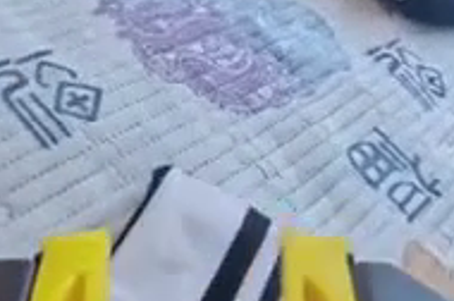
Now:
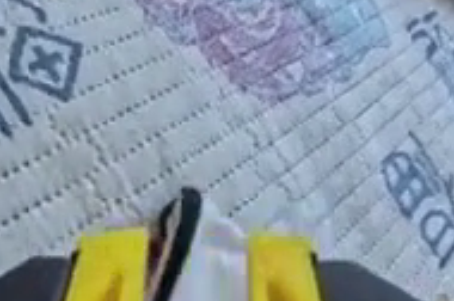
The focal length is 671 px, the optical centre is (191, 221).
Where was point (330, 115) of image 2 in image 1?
[297, 120]
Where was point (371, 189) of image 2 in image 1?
[338, 168]
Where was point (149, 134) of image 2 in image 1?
[152, 138]
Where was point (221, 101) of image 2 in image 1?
[204, 115]
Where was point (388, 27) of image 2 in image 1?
[349, 55]
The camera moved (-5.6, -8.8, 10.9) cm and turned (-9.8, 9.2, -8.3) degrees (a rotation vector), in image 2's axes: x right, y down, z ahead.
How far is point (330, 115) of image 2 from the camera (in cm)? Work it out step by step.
In image 1: (297, 120)
Lens distortion: small
Without the rotation = (297, 120) rotated by (9.8, -9.2, 8.3) degrees = (213, 10)
Parallax in x = 213 - 330 = -117 px
Pixels from centre = 213 - 191 = 22 px
Depth = (focal length * move right - pixels from centre * move ahead) / parallax = (671 * (-5.6) - 22 * 10.9) / (-117) = (-3757.6 - 239.8) / (-117) = -3997.4 / (-117) = 34.2 cm
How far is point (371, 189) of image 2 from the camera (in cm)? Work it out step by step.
In image 1: (338, 168)
Lens distortion: small
Without the rotation = (338, 168) rotated by (9.8, -9.2, 8.3) degrees = (245, 67)
Parallax in x = 245 - 371 = -126 px
Pixels from centre = 245 - 191 = 54 px
Depth = (focal length * move right - pixels from centre * move ahead) / parallax = (671 * (-5.6) - 54 * 10.9) / (-126) = (-3757.6 - 588.6) / (-126) = -4346.2 / (-126) = 34.5 cm
